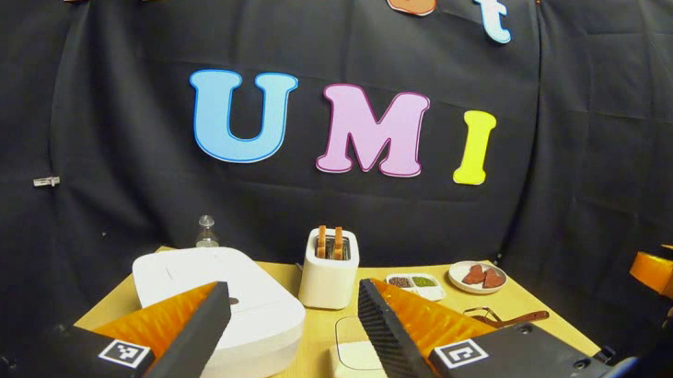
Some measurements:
(1) distance from camera to the point at <192, 119>?
Solution: 0.784 m.
(2) Taking depth into account, what's the distance between the point at <156, 80> and the point at <433, 217>?
Solution: 1.024 m.
(3) Does the point at <156, 80> sit beyond the 1.4 m mark from the camera?
Solution: No.
(4) Can you tell how far the point at <335, 257> is from the camera?
Solution: 0.661 m.
(5) Which object, the point at <220, 82> or the point at <446, 172>, has more distance to the camera?
Solution: The point at <446, 172>.
(6) Estimate depth: the point at <433, 217>.
Solution: 0.937 m.
(7) Camera-to-point at <87, 117> range?
Solution: 0.691 m.
